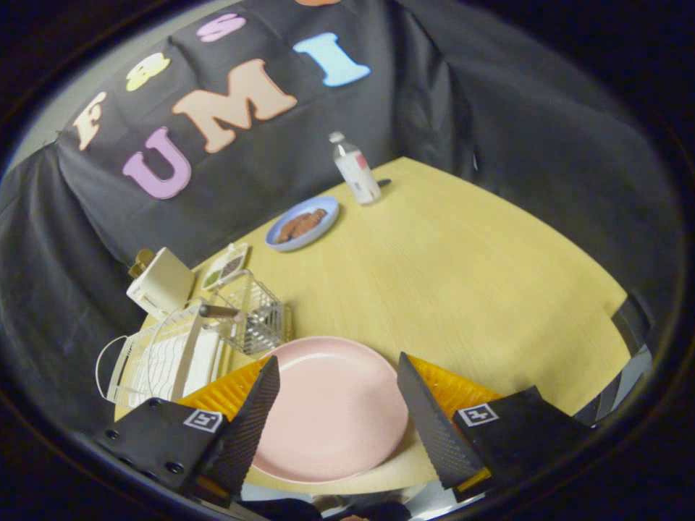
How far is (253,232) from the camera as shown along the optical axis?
727 millimetres

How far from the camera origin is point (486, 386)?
0.164 m

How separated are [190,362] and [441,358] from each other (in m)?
0.325

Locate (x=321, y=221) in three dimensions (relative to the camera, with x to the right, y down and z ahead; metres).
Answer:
(-0.062, -0.108, 0.553)

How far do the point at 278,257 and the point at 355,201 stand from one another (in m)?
0.242

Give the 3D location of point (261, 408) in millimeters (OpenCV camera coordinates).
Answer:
(-41, 83, 88)

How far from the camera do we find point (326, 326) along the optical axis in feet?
1.027

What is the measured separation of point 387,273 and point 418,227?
0.118 m

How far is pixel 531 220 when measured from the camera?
0.277 metres

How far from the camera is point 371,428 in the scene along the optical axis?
0.171m

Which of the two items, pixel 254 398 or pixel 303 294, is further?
pixel 303 294

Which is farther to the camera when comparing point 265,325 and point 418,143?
point 418,143

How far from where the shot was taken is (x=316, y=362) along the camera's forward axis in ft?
0.857

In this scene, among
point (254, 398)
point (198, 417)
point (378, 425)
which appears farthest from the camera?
point (378, 425)

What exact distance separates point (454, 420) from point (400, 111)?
0.836 m

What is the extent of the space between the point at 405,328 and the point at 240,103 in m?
0.864

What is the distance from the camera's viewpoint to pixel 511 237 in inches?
10.97

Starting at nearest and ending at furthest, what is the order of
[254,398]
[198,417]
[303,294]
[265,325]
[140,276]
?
[198,417] → [254,398] → [265,325] → [303,294] → [140,276]

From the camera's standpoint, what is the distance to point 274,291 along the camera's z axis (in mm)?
428

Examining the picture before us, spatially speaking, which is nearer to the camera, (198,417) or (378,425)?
(198,417)

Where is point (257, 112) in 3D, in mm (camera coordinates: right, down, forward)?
(-289, -567, 592)

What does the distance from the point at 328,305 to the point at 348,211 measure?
288 millimetres

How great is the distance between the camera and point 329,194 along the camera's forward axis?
0.678 m
